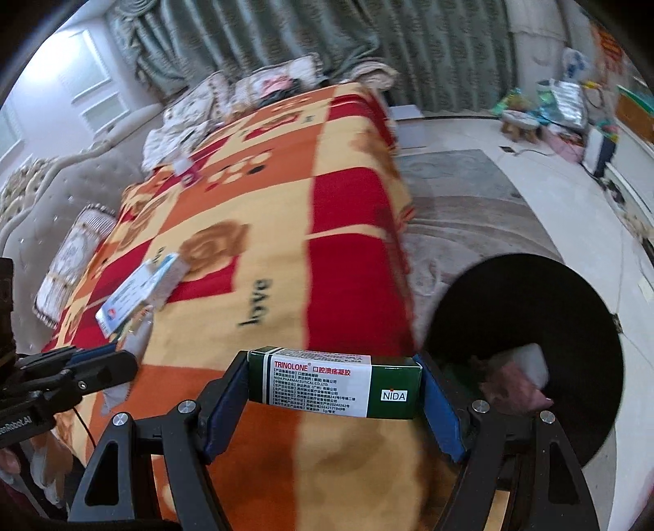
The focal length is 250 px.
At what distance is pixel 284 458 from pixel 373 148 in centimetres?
42.5

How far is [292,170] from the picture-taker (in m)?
0.354

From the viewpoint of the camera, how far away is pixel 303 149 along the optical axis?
1.297ft

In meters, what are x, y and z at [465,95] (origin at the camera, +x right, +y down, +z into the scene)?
(1.087, -1.554, 1.334)

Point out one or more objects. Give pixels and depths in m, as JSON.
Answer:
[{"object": "black bin", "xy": [531, 310], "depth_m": 0.207}, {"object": "green medicine box", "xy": [335, 382], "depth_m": 0.092}]

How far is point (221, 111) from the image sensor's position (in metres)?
1.333

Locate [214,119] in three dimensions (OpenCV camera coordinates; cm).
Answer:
(-81.1, -121.1, 134.5)

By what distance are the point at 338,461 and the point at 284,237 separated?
21.7 cm

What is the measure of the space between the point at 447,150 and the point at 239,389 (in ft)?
4.908

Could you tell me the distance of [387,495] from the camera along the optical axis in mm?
114

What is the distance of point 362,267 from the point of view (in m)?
0.210

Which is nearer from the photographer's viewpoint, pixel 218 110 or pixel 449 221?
pixel 449 221

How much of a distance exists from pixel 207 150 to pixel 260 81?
99.8cm

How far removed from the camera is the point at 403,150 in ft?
4.002

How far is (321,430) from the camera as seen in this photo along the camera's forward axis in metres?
0.144

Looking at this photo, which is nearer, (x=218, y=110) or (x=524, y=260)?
(x=524, y=260)

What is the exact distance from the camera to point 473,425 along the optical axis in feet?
0.204
